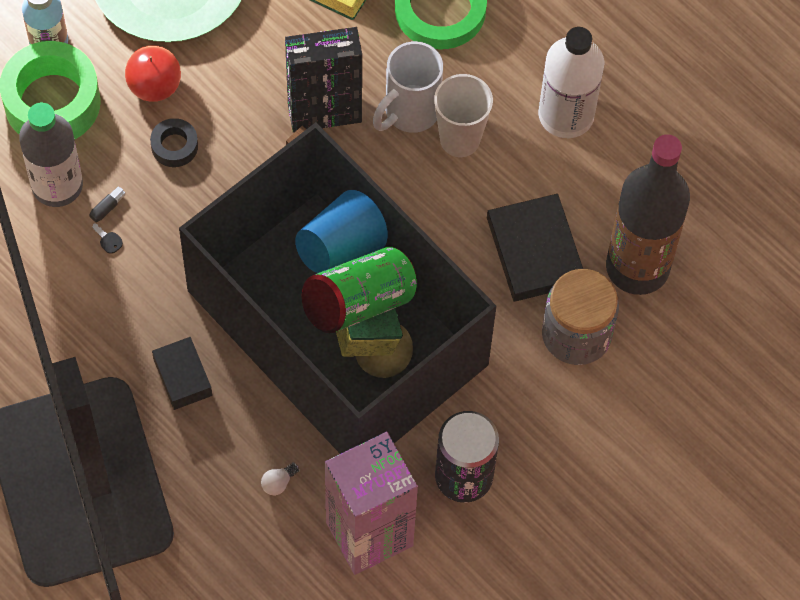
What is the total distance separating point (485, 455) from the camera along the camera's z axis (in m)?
2.763

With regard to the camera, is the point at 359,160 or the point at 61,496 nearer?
the point at 61,496

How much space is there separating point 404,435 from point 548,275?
25.4cm

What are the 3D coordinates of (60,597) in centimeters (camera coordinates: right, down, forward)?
(-37.4, 32.8, 281.5)

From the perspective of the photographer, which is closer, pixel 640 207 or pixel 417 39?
pixel 640 207

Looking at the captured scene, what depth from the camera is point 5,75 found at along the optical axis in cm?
302.5

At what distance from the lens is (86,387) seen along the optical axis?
9.535ft

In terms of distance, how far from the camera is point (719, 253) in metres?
3.002

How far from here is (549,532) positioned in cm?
285.7

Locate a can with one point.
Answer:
(359, 289)

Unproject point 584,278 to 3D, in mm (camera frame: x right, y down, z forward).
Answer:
(208, -24, 2873)

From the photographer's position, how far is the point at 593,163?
3.047 meters

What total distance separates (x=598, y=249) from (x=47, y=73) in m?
0.696

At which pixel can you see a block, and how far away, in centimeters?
[182, 373], 289.7 centimeters

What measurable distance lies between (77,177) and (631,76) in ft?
2.228

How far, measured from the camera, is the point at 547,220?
299.0cm

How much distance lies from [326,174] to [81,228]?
0.986ft

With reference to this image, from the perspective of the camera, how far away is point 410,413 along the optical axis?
285.4 centimetres
